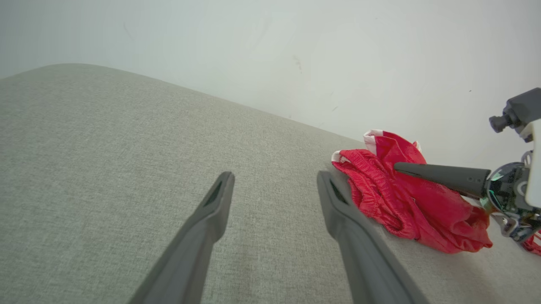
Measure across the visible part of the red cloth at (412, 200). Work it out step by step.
True size ~ 15.6 cm
Edges: (361, 149), (462, 250)
Size in pixels = sqrt((462 - 361)**2 + (250 - 149)**2) = 143 px
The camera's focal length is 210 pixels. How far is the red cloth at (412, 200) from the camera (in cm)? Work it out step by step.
Depth = focal length * true size / size in pixels = 210 * 15.6 / 143 = 22.9 cm
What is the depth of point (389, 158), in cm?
24.7
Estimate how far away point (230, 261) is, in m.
0.15
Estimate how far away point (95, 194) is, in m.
0.16
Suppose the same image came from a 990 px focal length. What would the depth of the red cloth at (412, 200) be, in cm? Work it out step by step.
Depth = focal length * true size / size in pixels = 990 * 15.6 / 143 = 108.0 cm
